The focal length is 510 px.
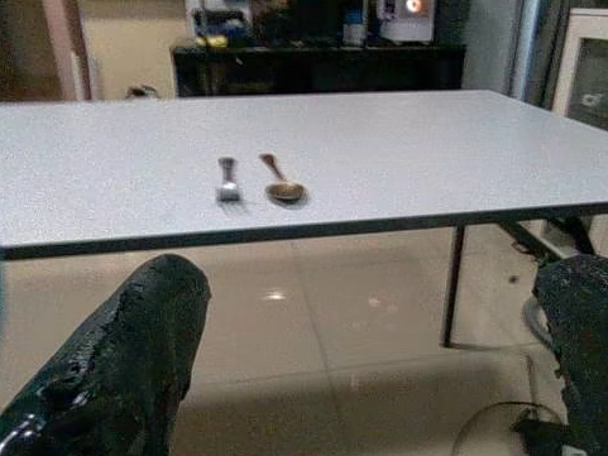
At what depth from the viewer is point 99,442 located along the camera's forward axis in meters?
0.06

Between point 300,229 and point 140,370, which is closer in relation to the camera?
point 140,370

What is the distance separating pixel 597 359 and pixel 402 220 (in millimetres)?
477

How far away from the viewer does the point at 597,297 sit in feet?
0.25

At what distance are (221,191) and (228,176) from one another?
61mm

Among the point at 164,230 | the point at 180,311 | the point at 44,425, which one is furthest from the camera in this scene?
the point at 164,230

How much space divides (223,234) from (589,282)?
0.46 m

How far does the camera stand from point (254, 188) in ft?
2.02

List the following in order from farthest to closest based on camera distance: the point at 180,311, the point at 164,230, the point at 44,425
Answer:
the point at 164,230 > the point at 180,311 > the point at 44,425

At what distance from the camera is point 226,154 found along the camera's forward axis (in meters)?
0.72

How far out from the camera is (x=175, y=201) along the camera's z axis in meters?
0.57

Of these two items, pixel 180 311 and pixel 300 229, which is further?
pixel 300 229

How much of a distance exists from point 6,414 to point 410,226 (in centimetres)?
52.0

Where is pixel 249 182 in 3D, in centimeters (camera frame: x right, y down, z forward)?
(-6.6, -5.6, 63.1)

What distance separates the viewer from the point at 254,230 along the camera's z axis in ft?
1.73

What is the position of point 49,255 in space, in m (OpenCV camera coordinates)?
(-0.233, 0.025, 0.487)

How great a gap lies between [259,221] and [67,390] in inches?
18.74

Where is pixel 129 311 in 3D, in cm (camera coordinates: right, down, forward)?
(-2.5, 1.2, 7.6)

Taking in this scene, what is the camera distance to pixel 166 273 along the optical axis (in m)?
0.09

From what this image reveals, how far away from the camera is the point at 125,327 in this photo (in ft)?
0.24

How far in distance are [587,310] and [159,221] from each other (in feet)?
1.60

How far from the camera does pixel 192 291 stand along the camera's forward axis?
0.09 m
